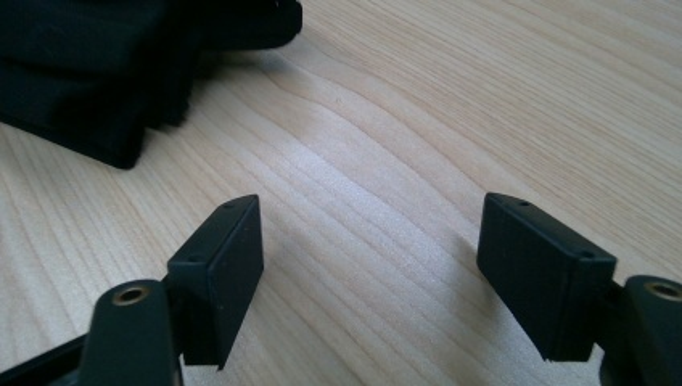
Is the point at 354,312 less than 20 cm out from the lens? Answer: Yes
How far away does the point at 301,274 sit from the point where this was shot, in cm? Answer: Approximately 10.5 cm
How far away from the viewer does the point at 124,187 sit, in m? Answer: Approximately 0.119 m
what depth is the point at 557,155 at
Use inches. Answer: Approximately 5.0 in
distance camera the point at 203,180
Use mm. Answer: Approximately 120 mm
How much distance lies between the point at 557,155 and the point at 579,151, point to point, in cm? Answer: Approximately 0.9 cm
